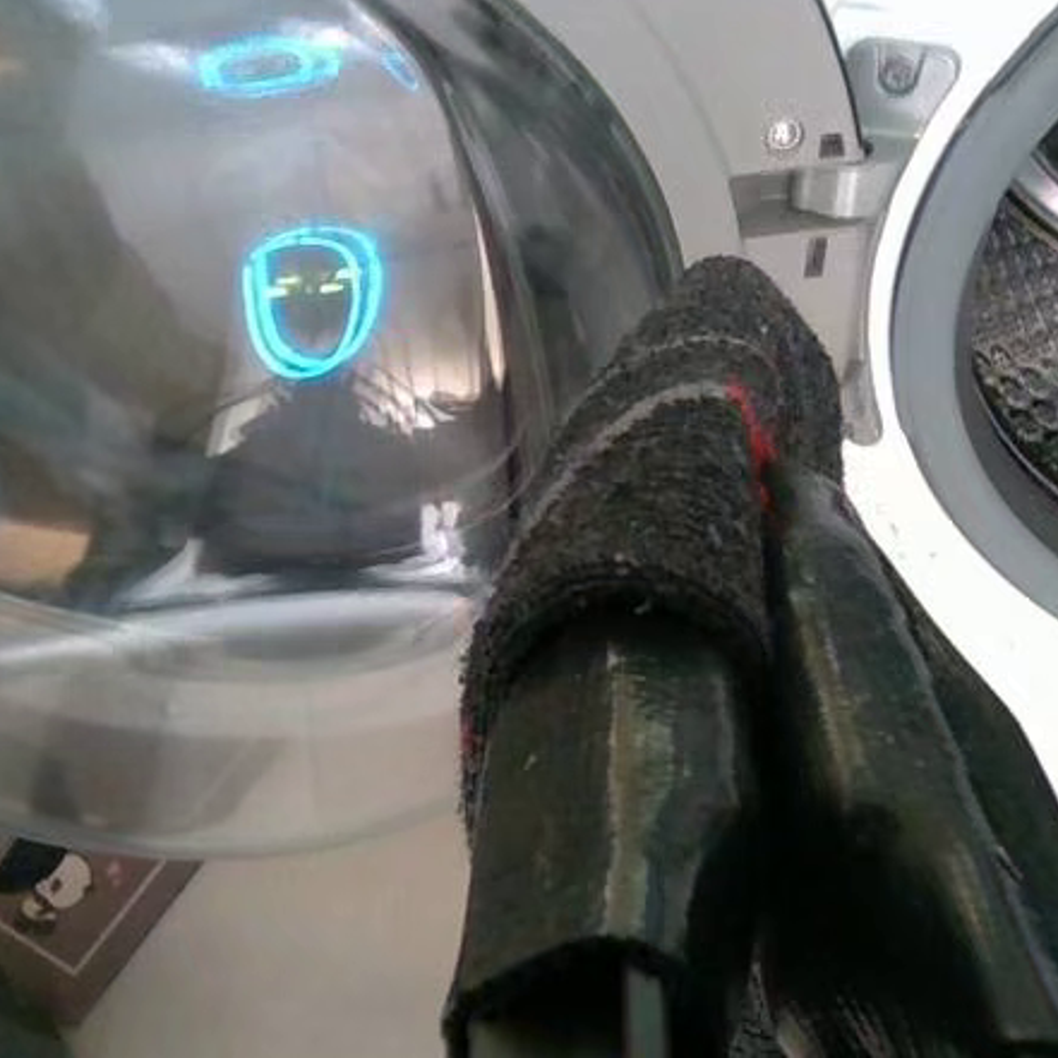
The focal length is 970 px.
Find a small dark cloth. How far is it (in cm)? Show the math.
Position in the image: (646, 505)
Opposite edges: (525, 508), (764, 602)
Span in the image = sqrt((764 - 525)**2 + (602 - 508)**2) = 257 px
Physical span ~ 1.7 cm
Distance = focal length * physical span / span in the image = 970 * 1.7 / 257 = 6.4 cm
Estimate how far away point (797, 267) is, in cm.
33.2
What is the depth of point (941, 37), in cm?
29.2
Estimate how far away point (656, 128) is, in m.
0.292
